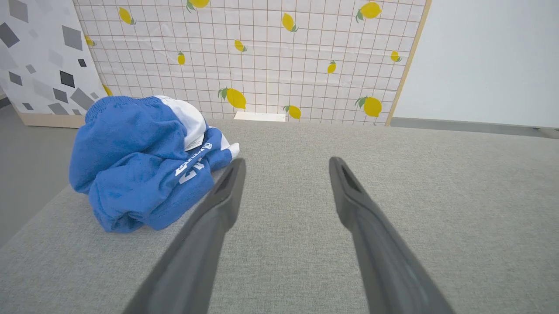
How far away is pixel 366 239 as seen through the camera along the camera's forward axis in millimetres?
65

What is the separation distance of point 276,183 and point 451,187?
0.231 meters

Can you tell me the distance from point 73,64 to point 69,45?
7.7 cm

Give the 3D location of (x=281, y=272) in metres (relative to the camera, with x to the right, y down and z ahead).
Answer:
(0.002, 0.109, 0.184)

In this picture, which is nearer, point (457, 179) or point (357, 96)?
point (457, 179)

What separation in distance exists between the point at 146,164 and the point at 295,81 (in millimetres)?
733

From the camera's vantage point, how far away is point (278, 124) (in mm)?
430

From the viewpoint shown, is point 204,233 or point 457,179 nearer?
point 204,233

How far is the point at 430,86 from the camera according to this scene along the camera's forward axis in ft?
3.344

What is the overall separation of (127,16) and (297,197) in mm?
914

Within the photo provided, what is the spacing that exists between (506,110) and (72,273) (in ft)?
5.537

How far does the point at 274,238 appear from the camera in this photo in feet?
0.687

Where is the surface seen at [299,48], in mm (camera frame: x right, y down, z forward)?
(76, -372, 787)

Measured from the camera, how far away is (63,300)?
0.160m

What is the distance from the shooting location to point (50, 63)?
836 mm

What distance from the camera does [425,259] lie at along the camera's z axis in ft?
0.637

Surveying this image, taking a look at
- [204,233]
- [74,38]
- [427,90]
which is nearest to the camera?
[204,233]

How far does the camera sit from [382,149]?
13.65 inches

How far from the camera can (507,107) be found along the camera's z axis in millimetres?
1062

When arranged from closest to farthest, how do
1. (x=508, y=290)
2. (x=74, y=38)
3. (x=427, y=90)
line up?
(x=508, y=290) → (x=74, y=38) → (x=427, y=90)

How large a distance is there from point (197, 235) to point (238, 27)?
2.736 feet

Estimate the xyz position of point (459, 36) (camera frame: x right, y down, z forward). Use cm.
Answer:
(78.8, -49.0, 89.0)

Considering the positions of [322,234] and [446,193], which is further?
[446,193]
